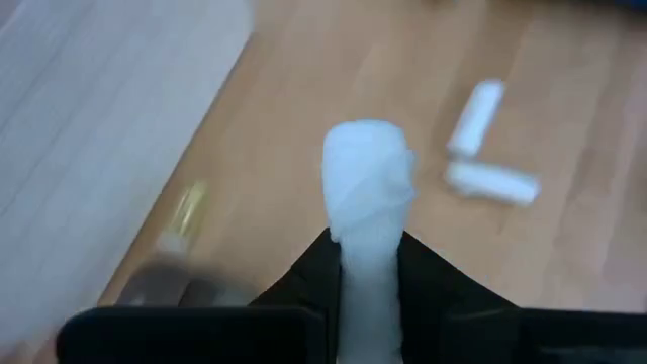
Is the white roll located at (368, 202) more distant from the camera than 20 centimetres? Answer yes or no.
No
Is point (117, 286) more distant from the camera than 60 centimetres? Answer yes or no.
No
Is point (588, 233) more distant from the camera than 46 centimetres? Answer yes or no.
No
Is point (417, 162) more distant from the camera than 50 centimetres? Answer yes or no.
No
